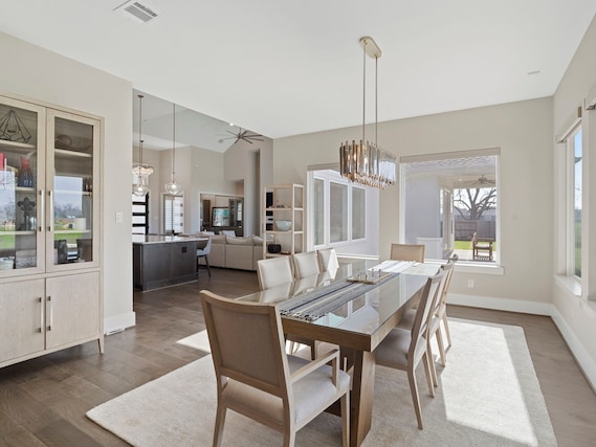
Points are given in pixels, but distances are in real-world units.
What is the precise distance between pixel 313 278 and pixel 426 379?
1.16 metres

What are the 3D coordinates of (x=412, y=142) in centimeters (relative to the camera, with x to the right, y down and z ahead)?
(175, -123, 477)

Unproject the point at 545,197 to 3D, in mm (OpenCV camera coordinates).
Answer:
(3153, -334, 3910)

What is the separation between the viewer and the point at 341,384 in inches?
62.2

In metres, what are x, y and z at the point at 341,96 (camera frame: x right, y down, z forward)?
(0.56, -1.61, 3.99)

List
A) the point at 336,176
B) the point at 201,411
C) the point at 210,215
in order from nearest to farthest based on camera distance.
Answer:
the point at 201,411, the point at 336,176, the point at 210,215

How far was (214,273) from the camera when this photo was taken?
705 cm

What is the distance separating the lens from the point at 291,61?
310 centimetres

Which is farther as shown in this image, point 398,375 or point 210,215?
point 210,215

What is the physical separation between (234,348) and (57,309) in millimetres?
2150

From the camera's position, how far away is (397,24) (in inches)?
97.0

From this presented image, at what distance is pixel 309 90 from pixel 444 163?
236cm

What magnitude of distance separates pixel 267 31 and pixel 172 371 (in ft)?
9.52

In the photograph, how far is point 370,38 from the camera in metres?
2.65

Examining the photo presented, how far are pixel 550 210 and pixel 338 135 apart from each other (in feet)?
10.6

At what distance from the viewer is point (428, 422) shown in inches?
74.9

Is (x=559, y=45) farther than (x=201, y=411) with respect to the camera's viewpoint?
Yes

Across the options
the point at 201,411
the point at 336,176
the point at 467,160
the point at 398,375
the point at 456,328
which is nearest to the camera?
the point at 201,411

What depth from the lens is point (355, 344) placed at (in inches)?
58.2

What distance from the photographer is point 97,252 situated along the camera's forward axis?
117 inches

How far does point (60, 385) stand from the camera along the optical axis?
7.96ft

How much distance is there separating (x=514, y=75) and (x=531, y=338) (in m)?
2.79

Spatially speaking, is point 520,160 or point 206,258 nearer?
point 520,160
